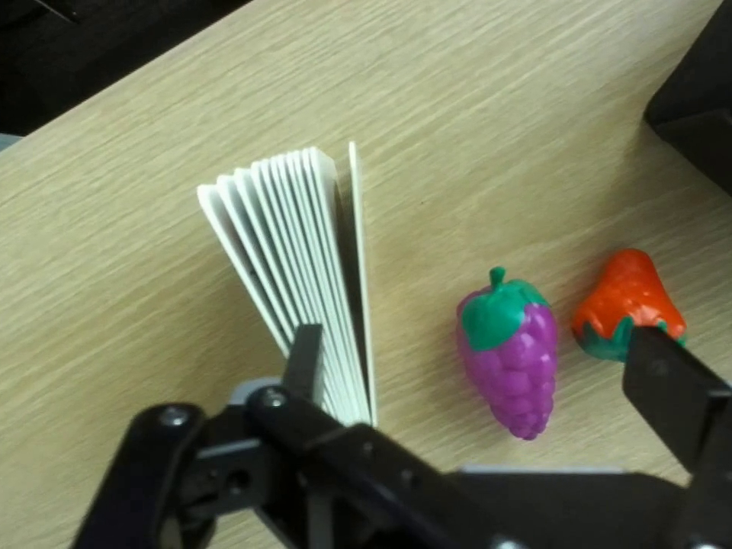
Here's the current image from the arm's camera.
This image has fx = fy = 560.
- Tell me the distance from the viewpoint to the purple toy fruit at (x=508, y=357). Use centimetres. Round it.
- ~23 centimetres
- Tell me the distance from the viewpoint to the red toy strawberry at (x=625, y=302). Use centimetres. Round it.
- ~23 centimetres
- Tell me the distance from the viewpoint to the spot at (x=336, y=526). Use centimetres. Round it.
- ~10 centimetres
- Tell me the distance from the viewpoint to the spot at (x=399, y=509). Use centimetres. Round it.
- ~8 centimetres
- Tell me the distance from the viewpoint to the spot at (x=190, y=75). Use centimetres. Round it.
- ~25 centimetres
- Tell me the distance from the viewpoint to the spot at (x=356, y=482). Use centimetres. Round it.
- ~8 centimetres
